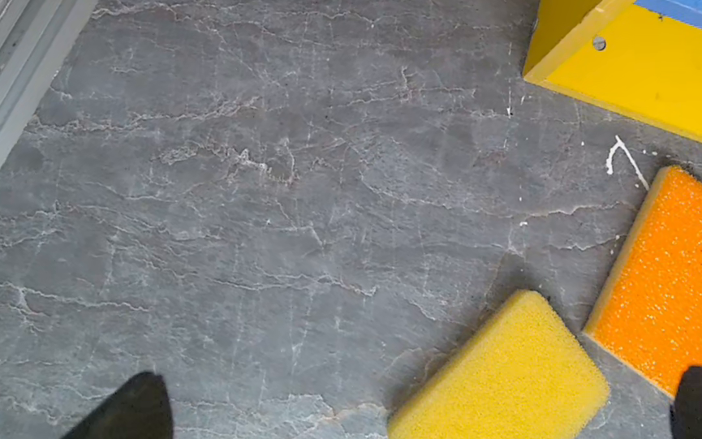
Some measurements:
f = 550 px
### Taking 20 centimetres as the threshold, is the spot at column 415, row 291 beyond it from the camera?
yes

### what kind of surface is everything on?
grey, marble-look surface with pale veins

### The spot at column 541, row 270 is how far from the spot at column 223, row 103 in centimeters? Round it. Write numbers in words.
twenty-two centimetres

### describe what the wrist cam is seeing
Two sponge-like blocks, one yellow and one orange, lie at the lower right on a grey veined surface. A yellow and blue object sits in the top right corner, and a grey metallic rail cuts across the top left. Dark gripper tips poke in at the bottom left and right edges.

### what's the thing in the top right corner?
It's a yellow, box-like object with a blue part on top and a small round hole or screw in its side.

### What's the straight distance from the spot at column 415, row 291 over to the aluminium rail seen at column 42, row 13 in centimeters? Round it. Write numbers in words.
twenty-nine centimetres

